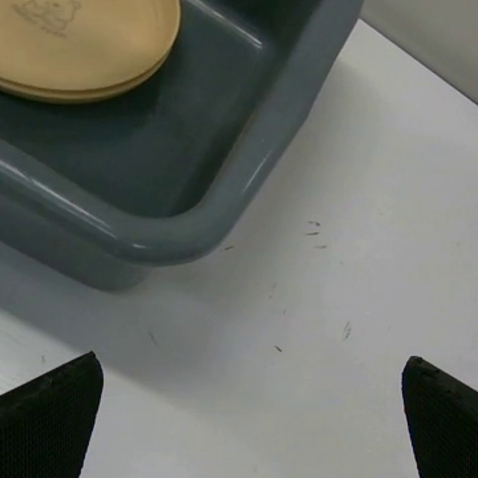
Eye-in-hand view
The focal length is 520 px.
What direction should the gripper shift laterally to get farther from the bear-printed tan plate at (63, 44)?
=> Right
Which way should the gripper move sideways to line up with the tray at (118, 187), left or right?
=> Left
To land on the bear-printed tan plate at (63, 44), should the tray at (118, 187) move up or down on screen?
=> Up
